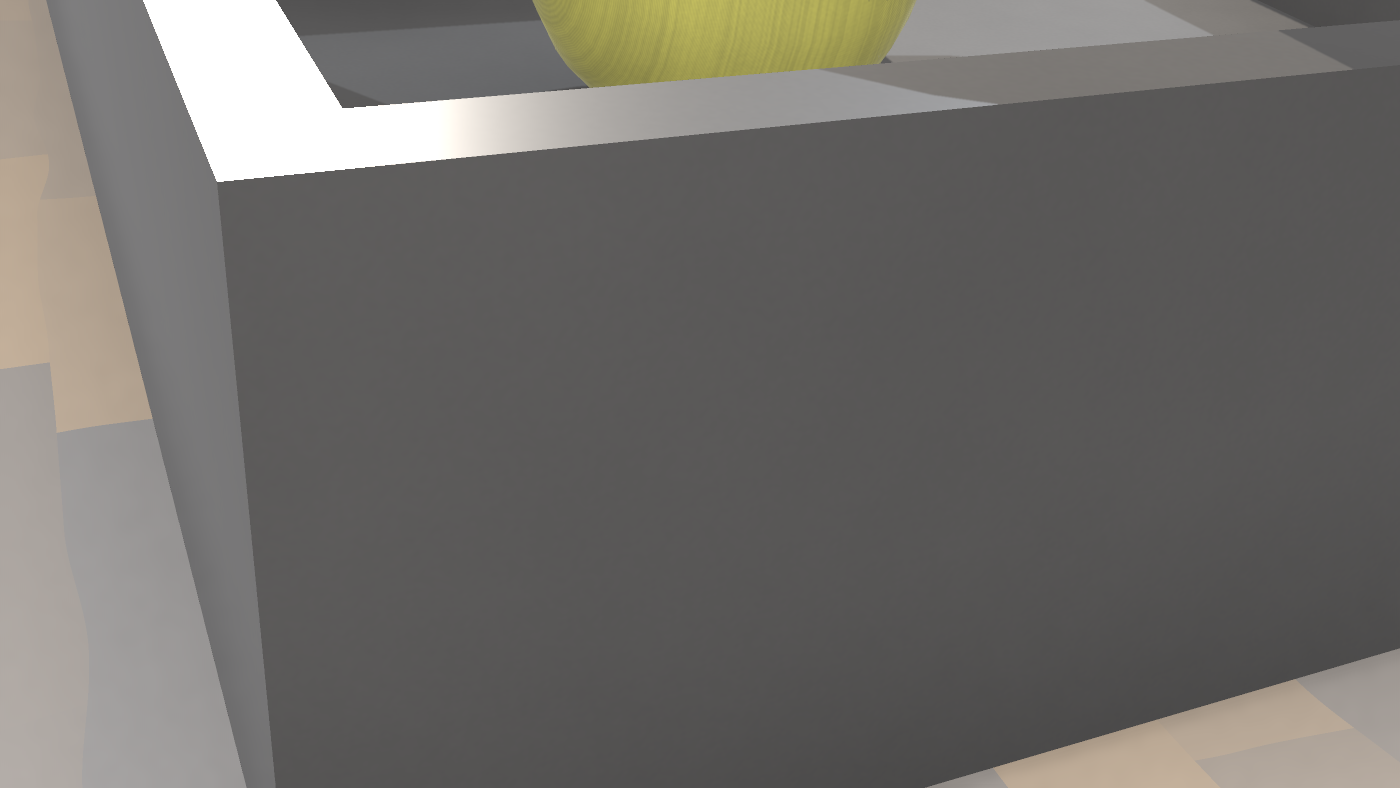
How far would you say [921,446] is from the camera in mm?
132

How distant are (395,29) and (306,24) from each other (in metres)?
0.019

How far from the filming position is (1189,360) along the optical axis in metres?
0.141

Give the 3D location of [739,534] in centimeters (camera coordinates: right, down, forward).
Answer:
(0.3, 1.2, 12.9)

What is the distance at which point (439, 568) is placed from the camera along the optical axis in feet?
0.386

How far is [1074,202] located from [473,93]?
0.199 meters

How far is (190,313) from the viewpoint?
12.7cm

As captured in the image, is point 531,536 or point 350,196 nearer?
point 350,196

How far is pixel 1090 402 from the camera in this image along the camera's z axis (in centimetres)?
13.8

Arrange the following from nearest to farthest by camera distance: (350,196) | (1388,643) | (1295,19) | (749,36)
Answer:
(350,196) → (1388,643) → (749,36) → (1295,19)

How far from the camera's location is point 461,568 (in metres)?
0.118

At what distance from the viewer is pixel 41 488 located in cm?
19.4

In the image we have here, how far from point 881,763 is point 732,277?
62mm

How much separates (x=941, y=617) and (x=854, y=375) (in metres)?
0.032

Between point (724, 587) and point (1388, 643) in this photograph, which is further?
point (1388, 643)

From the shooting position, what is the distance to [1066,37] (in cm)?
36.3

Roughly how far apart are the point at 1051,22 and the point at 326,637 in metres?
0.299

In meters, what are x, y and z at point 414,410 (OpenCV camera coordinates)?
(-0.020, 0.001, 0.109)

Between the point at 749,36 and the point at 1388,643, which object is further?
the point at 749,36

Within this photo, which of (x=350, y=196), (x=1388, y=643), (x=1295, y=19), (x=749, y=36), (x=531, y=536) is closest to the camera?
(x=350, y=196)

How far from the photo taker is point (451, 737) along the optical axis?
12.7 centimetres

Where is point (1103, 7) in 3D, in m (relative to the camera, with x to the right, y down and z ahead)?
(0.101, -0.097, 0.385)

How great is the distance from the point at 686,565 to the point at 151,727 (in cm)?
6.8
